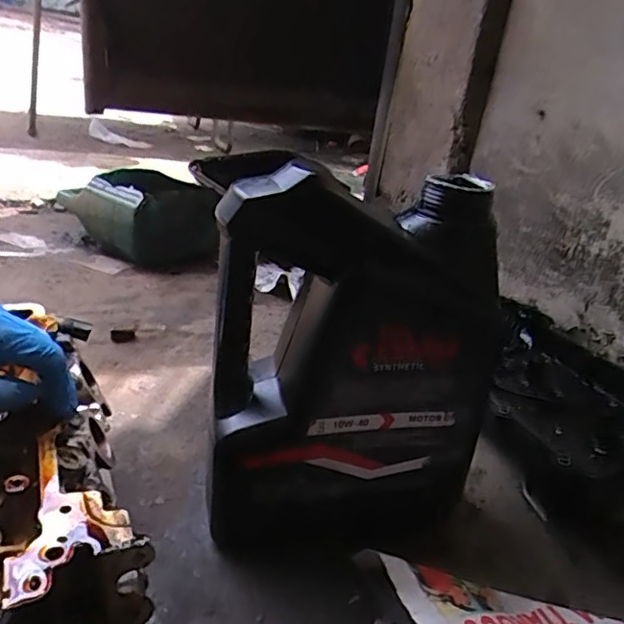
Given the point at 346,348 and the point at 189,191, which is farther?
the point at 189,191

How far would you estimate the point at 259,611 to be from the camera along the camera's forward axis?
40.2cm

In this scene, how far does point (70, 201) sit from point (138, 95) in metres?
0.419

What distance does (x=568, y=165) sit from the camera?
765 mm

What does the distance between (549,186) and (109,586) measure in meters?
0.740

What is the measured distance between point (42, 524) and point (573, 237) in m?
0.709

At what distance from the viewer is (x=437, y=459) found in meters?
0.442

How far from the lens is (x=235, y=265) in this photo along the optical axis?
15.15 inches

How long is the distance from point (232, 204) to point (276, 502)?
22.0 cm

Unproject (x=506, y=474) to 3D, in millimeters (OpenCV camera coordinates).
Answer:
(187, 156, 556)

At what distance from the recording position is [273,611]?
40.2 centimetres

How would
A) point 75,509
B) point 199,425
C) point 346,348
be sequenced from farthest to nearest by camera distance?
1. point 199,425
2. point 346,348
3. point 75,509

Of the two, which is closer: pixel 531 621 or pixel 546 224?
pixel 531 621

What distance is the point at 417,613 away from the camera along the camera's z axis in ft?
1.212

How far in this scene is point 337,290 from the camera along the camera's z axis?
1.259 feet

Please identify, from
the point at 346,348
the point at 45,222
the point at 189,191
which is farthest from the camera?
the point at 45,222

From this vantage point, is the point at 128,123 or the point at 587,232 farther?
the point at 128,123

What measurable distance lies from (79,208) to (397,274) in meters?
0.820

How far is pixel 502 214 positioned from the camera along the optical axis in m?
0.912

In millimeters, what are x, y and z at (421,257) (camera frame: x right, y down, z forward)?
(73, -36, 382)

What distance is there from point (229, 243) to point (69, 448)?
0.171 meters

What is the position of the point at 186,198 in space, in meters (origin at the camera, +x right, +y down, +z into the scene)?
(-0.210, -0.191, 0.971)

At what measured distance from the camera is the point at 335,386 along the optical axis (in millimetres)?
403
